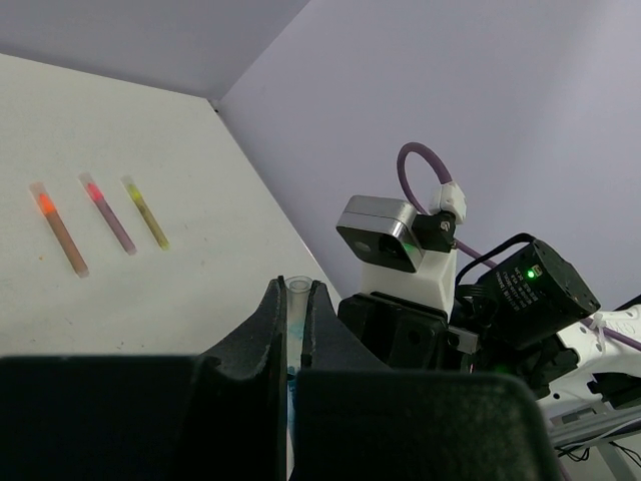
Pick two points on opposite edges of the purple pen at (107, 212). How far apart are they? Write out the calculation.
Physical size ~ 12.4 cm
Endpoints: (83, 174), (134, 254)
Apparent size = sqrt((134 - 83)**2 + (254 - 174)**2) = 95 px
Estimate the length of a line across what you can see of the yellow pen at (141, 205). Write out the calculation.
Physical size ~ 12.3 cm
Endpoints: (124, 176), (167, 249)
Apparent size = sqrt((167 - 124)**2 + (249 - 176)**2) = 85 px
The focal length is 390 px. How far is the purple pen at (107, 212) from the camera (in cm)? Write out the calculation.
Distance = focal length * physical size / apparent size = 390 * 12.4 / 95 = 50.9 cm
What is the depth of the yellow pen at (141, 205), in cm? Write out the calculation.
Distance = focal length * physical size / apparent size = 390 * 12.3 / 85 = 56.4 cm
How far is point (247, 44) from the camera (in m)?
0.812
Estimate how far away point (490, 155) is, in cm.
72.9
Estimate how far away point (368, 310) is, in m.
0.221
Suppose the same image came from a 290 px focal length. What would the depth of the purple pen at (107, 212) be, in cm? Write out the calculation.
Distance = focal length * physical size / apparent size = 290 * 12.4 / 95 = 37.9 cm
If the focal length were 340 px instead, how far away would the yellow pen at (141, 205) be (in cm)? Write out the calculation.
Distance = focal length * physical size / apparent size = 340 * 12.3 / 85 = 49.2 cm
